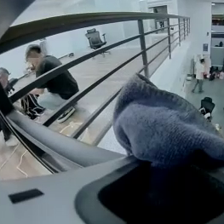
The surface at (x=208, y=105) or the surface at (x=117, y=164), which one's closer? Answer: surface at (x=117, y=164)
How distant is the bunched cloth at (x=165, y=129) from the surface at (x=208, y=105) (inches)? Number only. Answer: 169.5
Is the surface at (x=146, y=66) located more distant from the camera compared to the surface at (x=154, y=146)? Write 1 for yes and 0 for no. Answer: 1
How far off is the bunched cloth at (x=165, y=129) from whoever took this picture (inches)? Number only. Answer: 3.4
